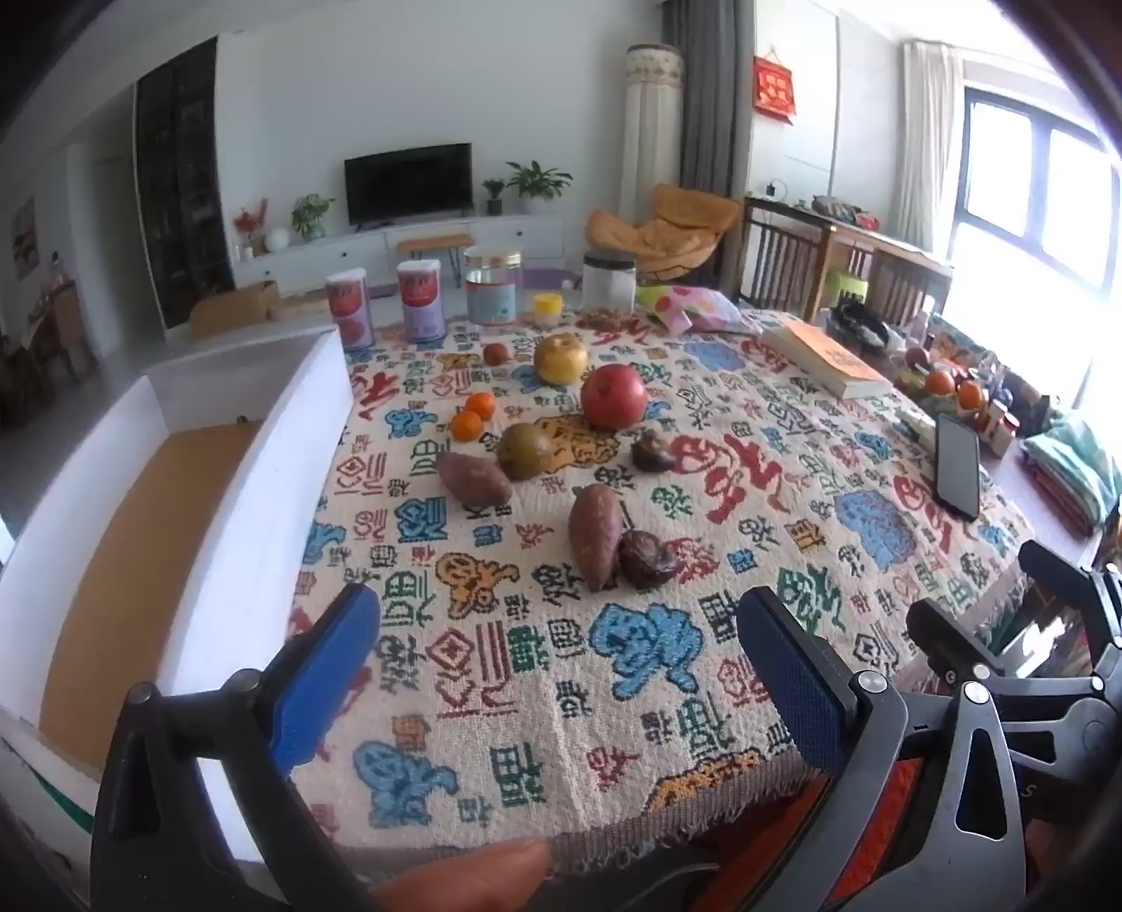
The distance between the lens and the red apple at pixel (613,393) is 16.2 inches.
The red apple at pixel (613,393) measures 2.6 inches across.
